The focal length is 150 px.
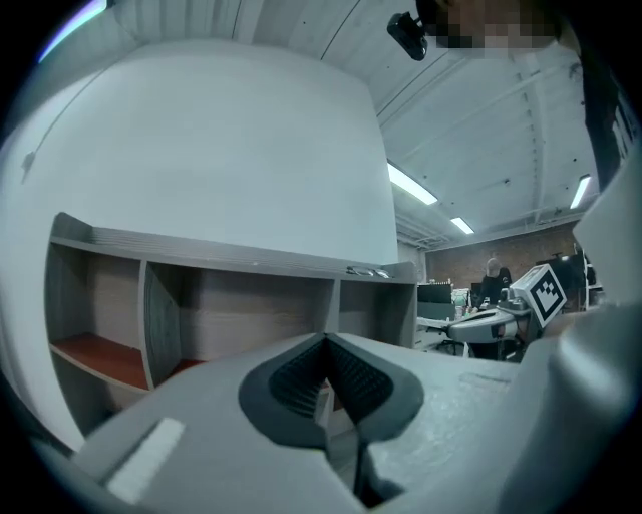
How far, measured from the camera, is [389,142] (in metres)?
1.430

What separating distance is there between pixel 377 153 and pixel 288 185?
50.2 cm

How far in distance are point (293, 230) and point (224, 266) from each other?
21.1 cm

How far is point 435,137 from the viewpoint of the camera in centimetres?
120.0

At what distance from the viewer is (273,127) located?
382 mm

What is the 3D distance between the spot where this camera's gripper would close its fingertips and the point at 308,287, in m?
0.268

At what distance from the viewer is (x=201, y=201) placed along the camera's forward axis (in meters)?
0.281

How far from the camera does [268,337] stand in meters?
0.314

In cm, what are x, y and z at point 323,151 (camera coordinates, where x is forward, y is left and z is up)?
(45.3, -0.3, 36.8)

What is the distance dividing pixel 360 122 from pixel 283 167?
21.84 inches

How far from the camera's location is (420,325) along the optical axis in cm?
237.9

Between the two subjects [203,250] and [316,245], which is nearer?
[203,250]

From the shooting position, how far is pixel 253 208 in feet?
1.095

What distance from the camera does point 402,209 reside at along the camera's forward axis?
2.854m

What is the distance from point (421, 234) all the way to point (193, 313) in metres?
4.798

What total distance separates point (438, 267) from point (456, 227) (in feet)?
5.059

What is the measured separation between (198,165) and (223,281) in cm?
30.2

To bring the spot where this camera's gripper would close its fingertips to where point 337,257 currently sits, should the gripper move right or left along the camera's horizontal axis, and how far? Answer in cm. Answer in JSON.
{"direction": "right", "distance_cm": 3.4}

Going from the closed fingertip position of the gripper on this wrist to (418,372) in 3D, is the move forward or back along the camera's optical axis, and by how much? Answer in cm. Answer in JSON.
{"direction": "back", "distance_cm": 6.4}

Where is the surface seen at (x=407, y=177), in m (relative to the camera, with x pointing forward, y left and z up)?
(1.422, -0.939, 0.900)

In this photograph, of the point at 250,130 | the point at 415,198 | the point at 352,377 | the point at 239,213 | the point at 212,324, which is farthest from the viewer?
the point at 415,198

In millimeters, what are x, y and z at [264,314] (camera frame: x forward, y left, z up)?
(319, 132, -128)

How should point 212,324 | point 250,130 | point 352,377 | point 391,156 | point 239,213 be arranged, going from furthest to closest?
point 391,156 > point 250,130 > point 239,213 > point 212,324 > point 352,377

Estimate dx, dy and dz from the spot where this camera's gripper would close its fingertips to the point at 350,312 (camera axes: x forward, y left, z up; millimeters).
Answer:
(309, -73, -104)

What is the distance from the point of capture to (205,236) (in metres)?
0.279

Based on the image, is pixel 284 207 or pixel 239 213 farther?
pixel 284 207
